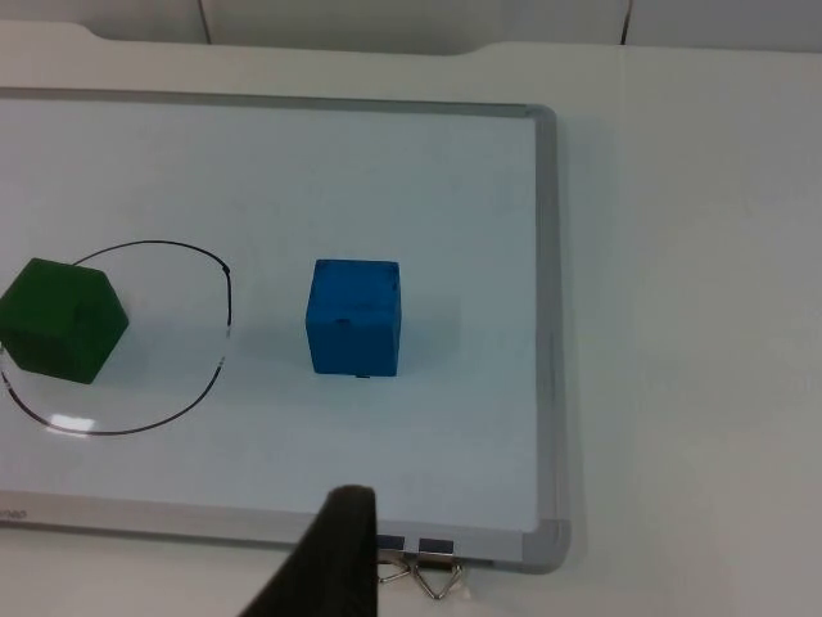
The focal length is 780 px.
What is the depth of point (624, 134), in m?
0.624
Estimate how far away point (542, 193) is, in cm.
57.1
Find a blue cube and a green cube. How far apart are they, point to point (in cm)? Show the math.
Blue cube: at (356, 319), depth ≈ 42.7 cm
Green cube: at (59, 319), depth ≈ 43.8 cm
Offset across the image ≈ 16.5 cm
Depth offset = 43.8 - 42.7 = 1.1 cm
Distance = sqrt(offset across the image^2 + depth offset^2) = sqrt(16.5^2 + 1.1^2) = 16.5 cm
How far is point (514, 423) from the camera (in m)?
0.443
